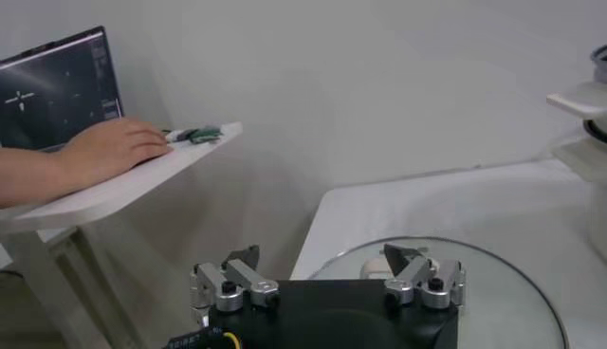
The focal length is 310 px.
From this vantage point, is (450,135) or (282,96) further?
(282,96)

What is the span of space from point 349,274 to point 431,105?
37.8cm

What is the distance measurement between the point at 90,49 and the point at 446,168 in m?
0.78

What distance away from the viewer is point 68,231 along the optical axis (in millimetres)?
952

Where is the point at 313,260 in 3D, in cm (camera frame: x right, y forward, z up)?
(1.1, 48.7, -12.9)

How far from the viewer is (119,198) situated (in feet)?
1.07

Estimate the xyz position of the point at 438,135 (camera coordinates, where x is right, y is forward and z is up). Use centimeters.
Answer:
(26.7, 62.8, 8.5)

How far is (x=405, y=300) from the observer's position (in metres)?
0.16

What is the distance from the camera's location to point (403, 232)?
49.3 cm

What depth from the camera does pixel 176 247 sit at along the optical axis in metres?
0.92

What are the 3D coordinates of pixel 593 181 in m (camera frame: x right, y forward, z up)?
(0.263, 0.283, -0.004)

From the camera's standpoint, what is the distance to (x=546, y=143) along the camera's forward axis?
58.6cm

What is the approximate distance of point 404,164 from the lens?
668 millimetres

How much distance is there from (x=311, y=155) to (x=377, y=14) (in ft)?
1.02

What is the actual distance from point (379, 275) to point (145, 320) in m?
1.07

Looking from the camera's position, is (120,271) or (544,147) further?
(120,271)

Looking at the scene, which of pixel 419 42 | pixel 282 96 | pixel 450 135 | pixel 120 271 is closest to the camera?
pixel 419 42

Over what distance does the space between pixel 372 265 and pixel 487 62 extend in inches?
17.90

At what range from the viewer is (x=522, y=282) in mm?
346

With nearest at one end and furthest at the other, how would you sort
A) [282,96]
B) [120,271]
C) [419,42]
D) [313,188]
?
[419,42], [282,96], [313,188], [120,271]

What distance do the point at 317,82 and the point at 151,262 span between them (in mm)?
759

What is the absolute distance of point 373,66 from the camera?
2.002ft

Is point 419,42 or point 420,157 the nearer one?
point 419,42
